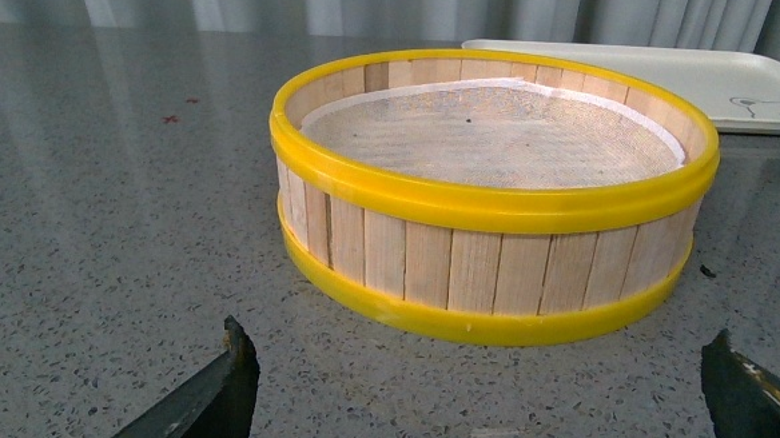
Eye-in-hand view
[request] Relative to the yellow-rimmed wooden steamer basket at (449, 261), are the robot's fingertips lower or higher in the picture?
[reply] In the picture, the robot's fingertips appear lower than the yellow-rimmed wooden steamer basket at (449, 261).
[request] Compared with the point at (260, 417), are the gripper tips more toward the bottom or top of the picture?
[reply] The gripper tips are closer to the top edge than the point at (260, 417).
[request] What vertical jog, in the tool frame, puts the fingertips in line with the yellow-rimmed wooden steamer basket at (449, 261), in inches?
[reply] You'd move 1.2 inches down.
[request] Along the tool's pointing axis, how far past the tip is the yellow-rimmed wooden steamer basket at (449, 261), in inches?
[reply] Looks like 3.5 inches.
